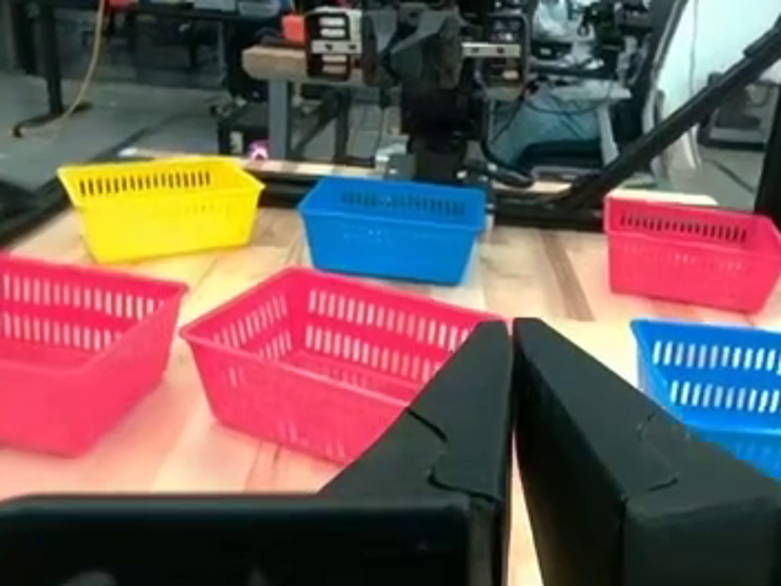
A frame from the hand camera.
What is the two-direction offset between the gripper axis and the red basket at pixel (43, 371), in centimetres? Left: 20.2 centimetres and down: 12.6 centimetres.
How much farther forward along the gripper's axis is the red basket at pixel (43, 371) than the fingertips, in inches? 7.9 inches.
